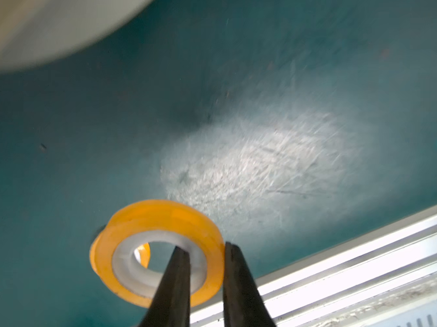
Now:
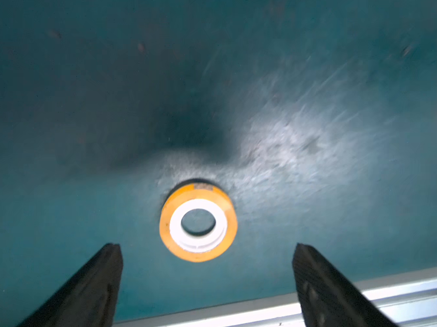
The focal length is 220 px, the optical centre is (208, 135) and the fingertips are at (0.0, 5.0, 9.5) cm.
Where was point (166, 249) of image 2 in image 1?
[115, 295]
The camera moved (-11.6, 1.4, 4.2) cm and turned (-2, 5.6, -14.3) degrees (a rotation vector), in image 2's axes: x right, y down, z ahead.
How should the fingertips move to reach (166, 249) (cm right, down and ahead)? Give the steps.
In image 1: (115, 295)
Lens distortion: small
Corrected for the turn = (115, 295) rotated by (2, -5.6, 14.3) degrees = (53, 261)
Parallax in x = 53 - 166 = -113 px
Pixels from centre = 53 - 208 = -155 px
Depth = (focal length × move right - pixels from centre × move ahead) / parallax = (220 × (-11.6) - (-155) × 4.2) / (-113) = (-2552 - (-651)) / (-113) = -1901 / (-113) = 16.8 cm
Right of the camera ≈ -3.2 cm
Down from the camera ≈ 8.3 cm
From the fingertips = (right, down, depth) - fingertips = (-3.2, 8.3, 16.8) - (0.0, 5.0, 9.5) = (-3.2, 3.3, 7.3) cm
Would the fingertips close on that exact spot? no
